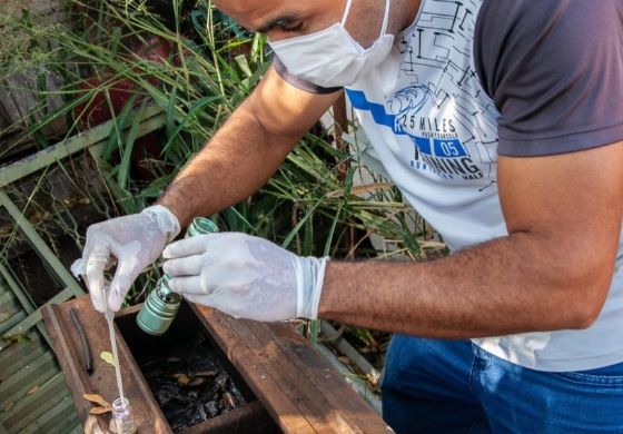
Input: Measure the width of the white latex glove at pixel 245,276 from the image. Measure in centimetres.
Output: The physical width of the white latex glove at pixel 245,276 comes out to 8.1cm.
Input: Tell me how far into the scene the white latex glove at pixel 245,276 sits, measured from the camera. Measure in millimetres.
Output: The white latex glove at pixel 245,276 appears at a camera distance of 1033mm.
